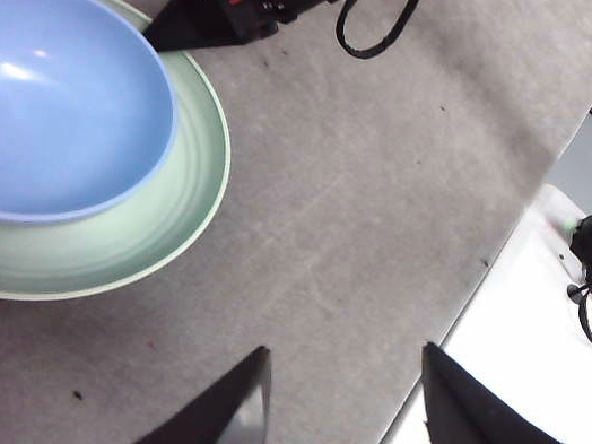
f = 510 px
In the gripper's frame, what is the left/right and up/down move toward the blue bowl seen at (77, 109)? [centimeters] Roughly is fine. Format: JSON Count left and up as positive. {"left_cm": 16, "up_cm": 4}
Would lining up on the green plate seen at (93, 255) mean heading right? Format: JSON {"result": false}
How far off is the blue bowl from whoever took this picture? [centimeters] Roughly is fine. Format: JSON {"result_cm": 30}
